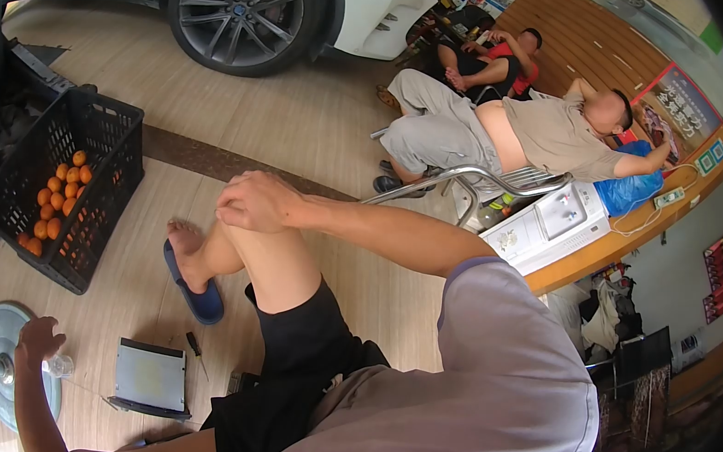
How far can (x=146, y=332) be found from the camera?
54.1cm

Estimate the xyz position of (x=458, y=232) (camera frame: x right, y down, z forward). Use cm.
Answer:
(12.6, 0.8, 35.1)

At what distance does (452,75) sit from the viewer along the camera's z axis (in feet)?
4.77

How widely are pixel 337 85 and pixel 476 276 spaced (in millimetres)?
1550

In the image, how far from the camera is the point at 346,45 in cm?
108.0

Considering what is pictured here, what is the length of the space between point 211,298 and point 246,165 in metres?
0.51

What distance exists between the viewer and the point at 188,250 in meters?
0.63

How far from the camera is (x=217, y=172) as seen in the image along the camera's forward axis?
2.907ft

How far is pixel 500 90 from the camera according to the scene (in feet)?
4.74

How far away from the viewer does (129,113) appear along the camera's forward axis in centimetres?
51.0

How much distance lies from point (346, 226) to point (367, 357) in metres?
0.29

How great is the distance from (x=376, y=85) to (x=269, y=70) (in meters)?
0.88

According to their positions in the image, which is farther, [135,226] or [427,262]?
[135,226]

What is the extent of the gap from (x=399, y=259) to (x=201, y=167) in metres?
0.83

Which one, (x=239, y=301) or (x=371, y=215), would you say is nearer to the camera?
(x=371, y=215)

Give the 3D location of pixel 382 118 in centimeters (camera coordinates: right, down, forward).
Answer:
(13.9, -66.2, 165.8)

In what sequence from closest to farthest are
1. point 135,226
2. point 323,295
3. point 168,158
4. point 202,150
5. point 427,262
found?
point 427,262 → point 323,295 → point 135,226 → point 168,158 → point 202,150

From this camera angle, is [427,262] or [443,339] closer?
[443,339]

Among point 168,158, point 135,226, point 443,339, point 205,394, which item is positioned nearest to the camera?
point 443,339

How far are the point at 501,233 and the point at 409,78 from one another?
36.68 inches

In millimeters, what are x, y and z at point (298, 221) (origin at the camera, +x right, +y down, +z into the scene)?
(-84, -7, 375)

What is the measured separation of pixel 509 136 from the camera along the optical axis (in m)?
0.93

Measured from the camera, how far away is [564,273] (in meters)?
1.28
